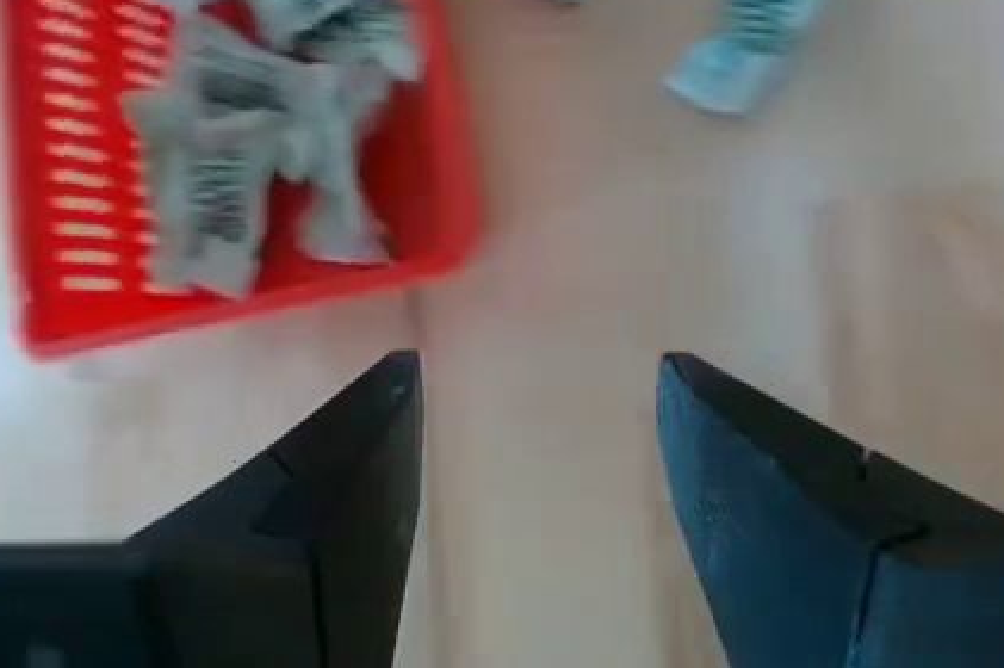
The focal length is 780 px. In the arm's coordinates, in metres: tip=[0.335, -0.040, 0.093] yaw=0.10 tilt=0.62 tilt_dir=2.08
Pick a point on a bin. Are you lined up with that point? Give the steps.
Bin: pixel (87, 120)
Spot straight below the gripper: (611, 400)
Gap right in the image ≈ -0.130 m
Gap up in the image ≈ 0.072 m
Image right, in the arm's axes = (cos(yaw), sin(yaw)) = (cos(0.10), sin(0.10)) = (0.995, 0.100)
Image up, in the arm's axes = (-sin(yaw), cos(yaw)) = (-0.100, 0.995)
Move = gap right × image right + gap up × image up = -0.130 × (0.995, 0.100) + 0.072 × (-0.100, 0.995) = (-0.137, 0.059) m
New position = tip + move = (0.335, -0.040) + (-0.137, 0.059) = (0.198, 0.019) m
Length of the move = √((-0.137)² + 0.059²) = 0.149 m
Lined up (within 0.02 m)? 0.149 ≥ 0.02, so no
